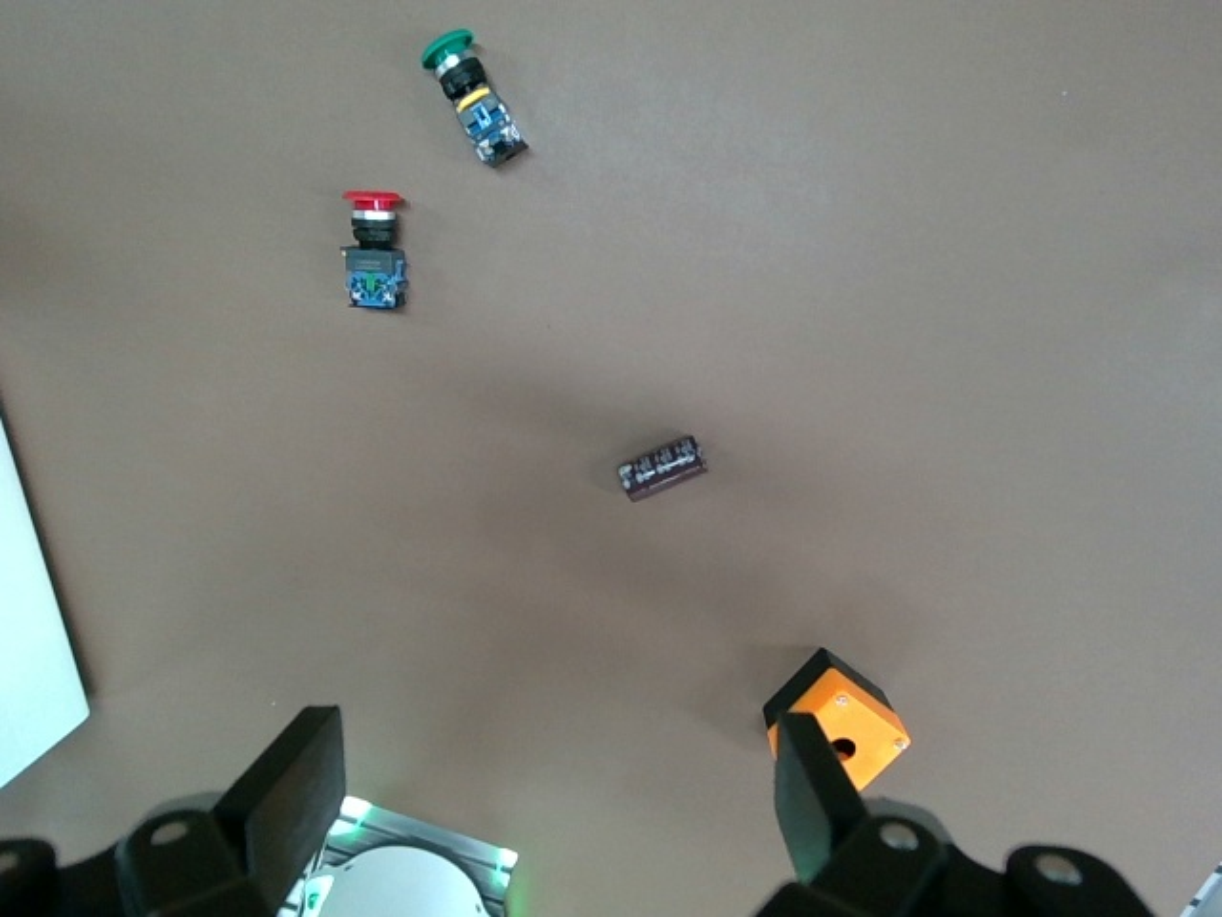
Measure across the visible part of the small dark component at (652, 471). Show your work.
Actual size ≈ 6.1 cm
Endpoints: (623, 484), (701, 451)
Apparent size = √((701 - 623)² + (484 - 451)²) = 85 px
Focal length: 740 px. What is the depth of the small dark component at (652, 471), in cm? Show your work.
Distance from the camera = focal length × actual size / apparent size = 740 × 6.1 / 85 = 53.1 cm
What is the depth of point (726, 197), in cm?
51.2
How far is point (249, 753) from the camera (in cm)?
65.4
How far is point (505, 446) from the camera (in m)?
0.568
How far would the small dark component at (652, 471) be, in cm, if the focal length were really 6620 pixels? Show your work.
Distance from the camera = focal length × actual size / apparent size = 6620 × 6.1 / 85 = 475.1 cm
